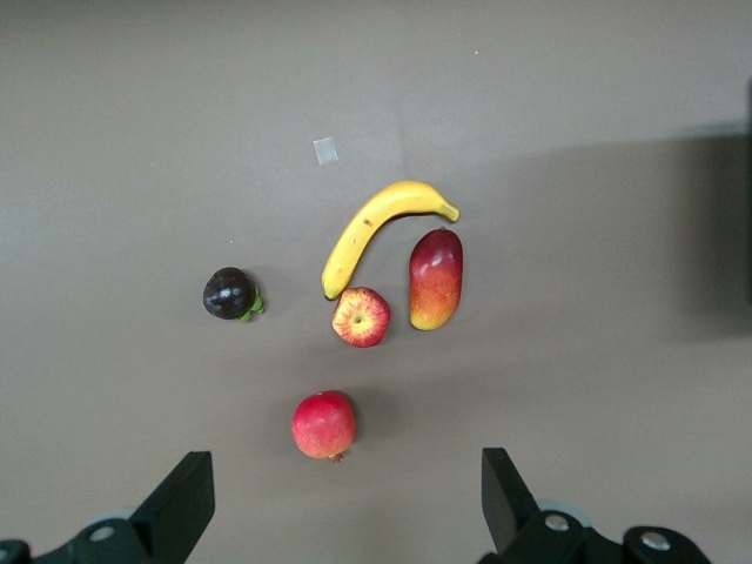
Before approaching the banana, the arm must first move 43mm to the right and 134mm up.
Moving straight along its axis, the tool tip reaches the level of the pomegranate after 365mm.
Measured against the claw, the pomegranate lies left.
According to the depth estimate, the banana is 529mm from the camera.
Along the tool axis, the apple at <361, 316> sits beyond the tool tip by 362mm.
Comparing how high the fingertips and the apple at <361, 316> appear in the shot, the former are lower.
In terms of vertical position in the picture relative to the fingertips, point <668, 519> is further down.
